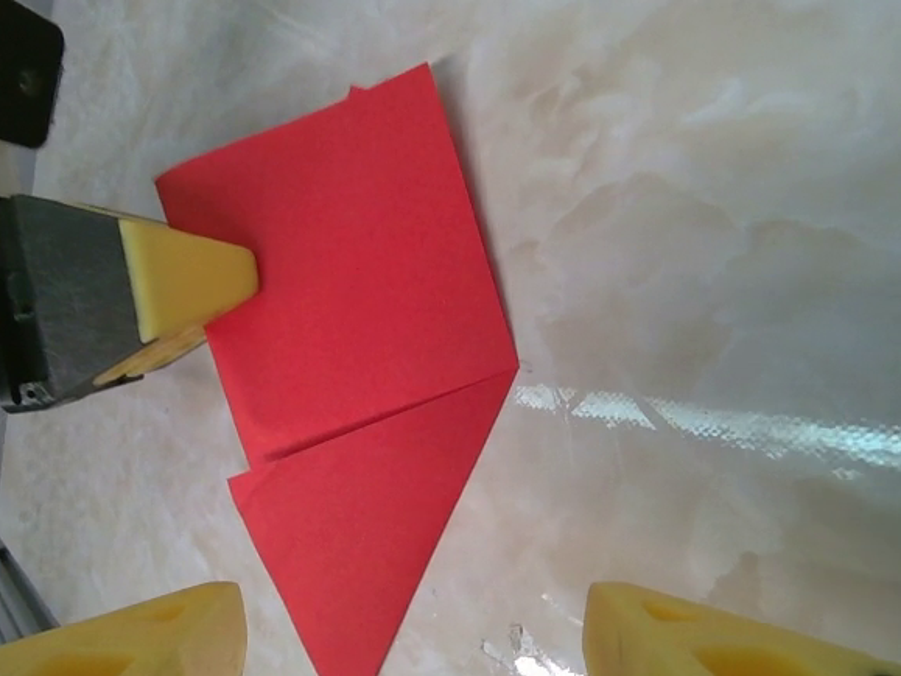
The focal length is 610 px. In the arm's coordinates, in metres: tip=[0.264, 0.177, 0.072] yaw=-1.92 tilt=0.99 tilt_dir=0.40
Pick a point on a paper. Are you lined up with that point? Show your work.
Paper: pixel (369, 359)
Where the gripper would land, going straight down: (614, 577)
Offset right in the image ≈ -0.061 m
Offset up in the image ≈ 0.057 m
Image right, in the arm's axes = (cos(yaw), sin(yaw)) = (cos(-1.92), sin(-1.92)) = (-0.342, -0.940)
Image up, in the arm's axes = (-sin(yaw), cos(yaw)) = (0.940, -0.342)
Move = offset right · image right + offset up · image up = -0.061 · (-0.342, -0.940) + 0.057 · (0.940, -0.342) = (0.074, 0.038) m
Goal = tip + move = (0.264, 0.177) + (0.074, 0.038) = (0.338, 0.215) m
Distance to move = √(0.074² + 0.038²) = 0.083 m
Lined up (within 0.02 m)? 0.083 ≥ 0.02, so no
